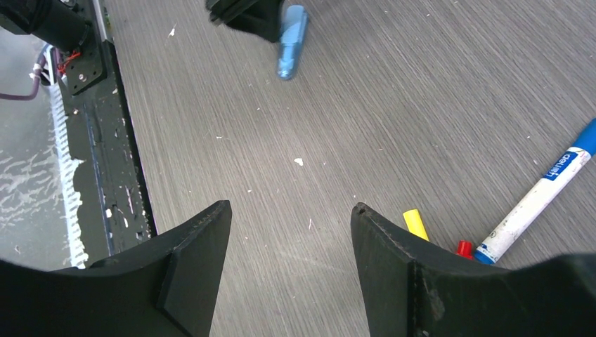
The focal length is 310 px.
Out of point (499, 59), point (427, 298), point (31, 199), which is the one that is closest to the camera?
point (427, 298)

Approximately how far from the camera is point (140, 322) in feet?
0.213

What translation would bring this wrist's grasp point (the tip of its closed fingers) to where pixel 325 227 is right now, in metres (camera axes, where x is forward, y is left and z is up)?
(0.141, -0.032, -0.034)

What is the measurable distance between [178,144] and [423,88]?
0.928 feet

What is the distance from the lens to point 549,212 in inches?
9.20

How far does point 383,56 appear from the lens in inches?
12.19

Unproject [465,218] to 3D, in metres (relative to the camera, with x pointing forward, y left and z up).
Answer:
(0.253, -0.143, -0.039)

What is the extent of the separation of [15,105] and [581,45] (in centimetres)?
75.9

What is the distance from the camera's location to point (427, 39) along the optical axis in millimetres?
298

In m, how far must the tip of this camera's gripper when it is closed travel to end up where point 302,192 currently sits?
0.158

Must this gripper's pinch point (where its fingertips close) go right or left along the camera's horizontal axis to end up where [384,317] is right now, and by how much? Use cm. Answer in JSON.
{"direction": "right", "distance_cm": 3.2}

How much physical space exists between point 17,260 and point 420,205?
0.533m

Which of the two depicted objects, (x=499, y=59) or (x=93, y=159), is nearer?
(x=499, y=59)

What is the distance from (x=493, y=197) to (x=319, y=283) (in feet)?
0.546

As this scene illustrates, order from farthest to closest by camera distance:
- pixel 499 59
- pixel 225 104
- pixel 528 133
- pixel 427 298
pixel 225 104, pixel 499 59, pixel 528 133, pixel 427 298

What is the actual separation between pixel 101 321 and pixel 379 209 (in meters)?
0.250

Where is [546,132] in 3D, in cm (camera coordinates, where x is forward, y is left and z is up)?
(24.7, -20.7, 3.3)

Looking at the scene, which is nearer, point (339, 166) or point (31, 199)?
point (339, 166)

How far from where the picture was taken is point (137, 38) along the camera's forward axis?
0.448m

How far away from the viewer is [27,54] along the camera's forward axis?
0.535 m

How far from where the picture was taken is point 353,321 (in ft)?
0.865

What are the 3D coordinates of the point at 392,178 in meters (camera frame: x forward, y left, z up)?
(0.280, -0.091, -0.006)

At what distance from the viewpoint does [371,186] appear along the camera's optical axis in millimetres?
285

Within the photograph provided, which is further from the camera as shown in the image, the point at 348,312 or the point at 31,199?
the point at 31,199

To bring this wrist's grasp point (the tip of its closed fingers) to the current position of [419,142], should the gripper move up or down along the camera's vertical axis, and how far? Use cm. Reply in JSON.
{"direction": "up", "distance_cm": 4.5}

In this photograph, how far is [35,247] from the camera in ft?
1.367

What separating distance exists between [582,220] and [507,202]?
49 mm
